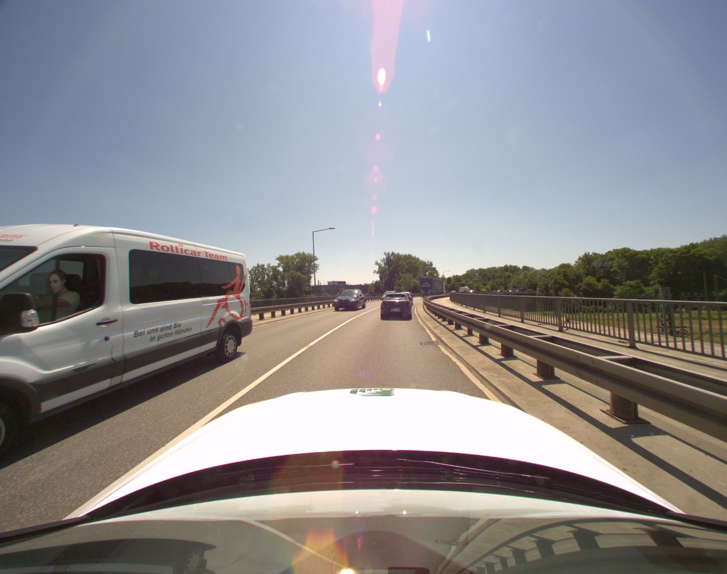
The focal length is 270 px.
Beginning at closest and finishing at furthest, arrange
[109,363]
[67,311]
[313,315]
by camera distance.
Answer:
[67,311]
[109,363]
[313,315]

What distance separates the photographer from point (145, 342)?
3808 mm

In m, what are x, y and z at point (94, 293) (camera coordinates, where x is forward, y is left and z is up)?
(3.01, 3.03, -0.09)

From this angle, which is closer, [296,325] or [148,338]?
[148,338]

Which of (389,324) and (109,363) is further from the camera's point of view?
(389,324)

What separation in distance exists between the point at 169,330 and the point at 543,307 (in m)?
10.0

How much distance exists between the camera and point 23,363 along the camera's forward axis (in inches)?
99.2

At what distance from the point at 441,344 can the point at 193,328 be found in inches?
236

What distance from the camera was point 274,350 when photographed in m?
6.90

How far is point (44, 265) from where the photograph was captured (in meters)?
3.38

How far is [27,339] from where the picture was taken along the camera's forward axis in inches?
101

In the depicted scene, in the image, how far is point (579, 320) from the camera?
7.27m

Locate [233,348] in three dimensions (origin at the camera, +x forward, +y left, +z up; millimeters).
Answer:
(6244, 3109, -1429)

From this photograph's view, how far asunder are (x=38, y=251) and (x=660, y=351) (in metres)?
10.1

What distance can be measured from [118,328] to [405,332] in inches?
313

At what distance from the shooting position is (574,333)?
7.75 meters

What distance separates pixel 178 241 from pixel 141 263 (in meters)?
0.83

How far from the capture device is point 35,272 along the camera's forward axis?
3128 millimetres

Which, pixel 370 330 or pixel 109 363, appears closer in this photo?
pixel 109 363

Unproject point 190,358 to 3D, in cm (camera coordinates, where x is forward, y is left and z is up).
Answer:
(471, 308, -126)

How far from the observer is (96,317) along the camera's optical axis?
297 centimetres

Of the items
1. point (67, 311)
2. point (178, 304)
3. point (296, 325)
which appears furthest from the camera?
point (296, 325)

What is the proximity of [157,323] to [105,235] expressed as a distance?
1.38 meters
